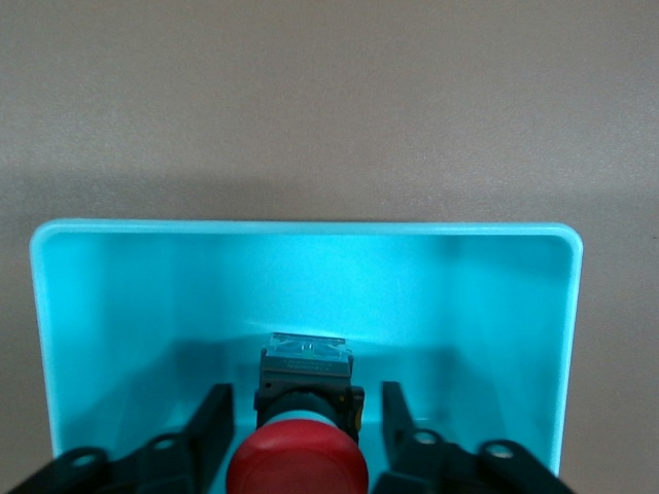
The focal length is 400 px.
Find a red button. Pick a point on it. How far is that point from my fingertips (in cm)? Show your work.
Where the fingertips would meet: pixel (307, 402), depth ≈ 16.4 cm
Red button: pixel (299, 455), depth ≈ 11.1 cm
Forward = object depth - fingertip depth = 11.1 - 16.4 = -5.3 cm
Right of the fingertips ≈ 0.1 cm
Down from the fingertips ≈ -0.5 cm
Straight-line distance = sqrt(forward^2 + right^2 + down^2) = sqrt((-5.3)^2 + 0.1^2 + (-0.5)^2) = 5.3 cm
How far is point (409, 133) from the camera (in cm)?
17.0
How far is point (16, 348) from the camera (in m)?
0.180
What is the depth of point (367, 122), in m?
0.169
